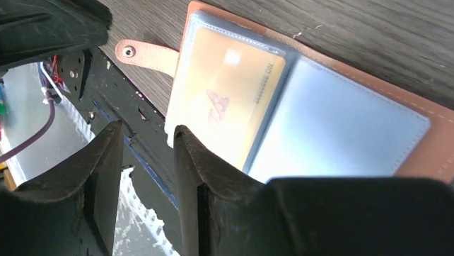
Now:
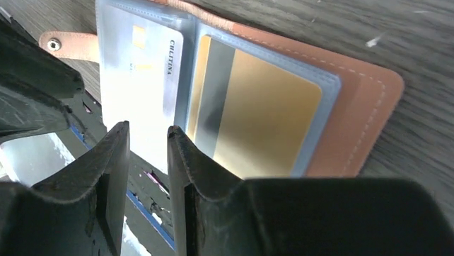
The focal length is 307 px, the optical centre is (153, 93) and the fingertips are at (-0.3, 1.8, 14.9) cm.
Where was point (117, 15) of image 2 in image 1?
[211, 36]
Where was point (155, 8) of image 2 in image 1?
[257, 37]
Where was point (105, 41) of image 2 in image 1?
[188, 57]
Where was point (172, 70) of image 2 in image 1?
[265, 89]
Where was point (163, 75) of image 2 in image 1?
[255, 92]
